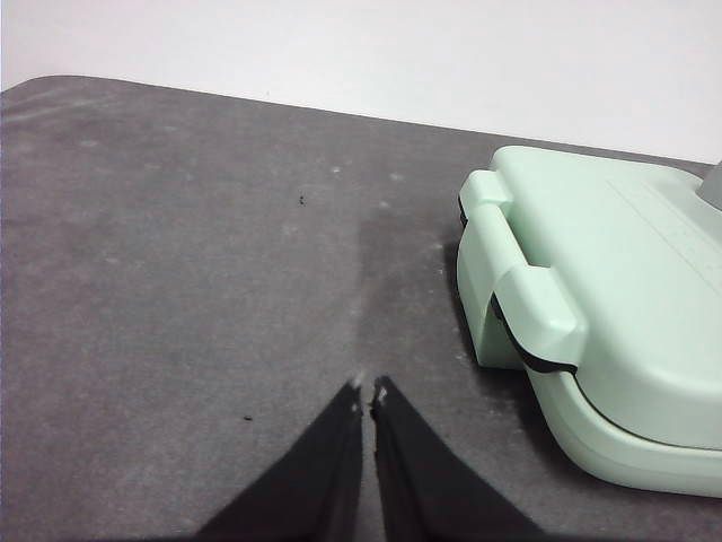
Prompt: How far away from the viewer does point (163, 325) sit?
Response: 29.8 centimetres

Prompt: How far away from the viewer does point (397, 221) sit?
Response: 44.9 centimetres

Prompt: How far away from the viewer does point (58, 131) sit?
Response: 50.2 centimetres

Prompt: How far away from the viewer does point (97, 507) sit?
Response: 20.7 centimetres

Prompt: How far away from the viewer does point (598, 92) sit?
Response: 68.9 centimetres

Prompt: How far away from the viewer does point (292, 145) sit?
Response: 56.6 centimetres

